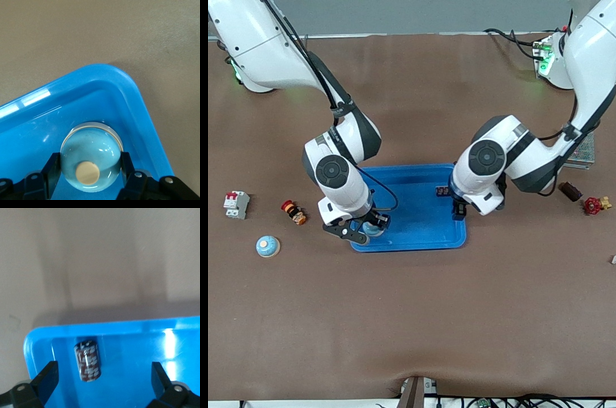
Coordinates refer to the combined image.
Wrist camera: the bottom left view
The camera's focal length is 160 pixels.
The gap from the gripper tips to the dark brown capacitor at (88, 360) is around five centimetres.
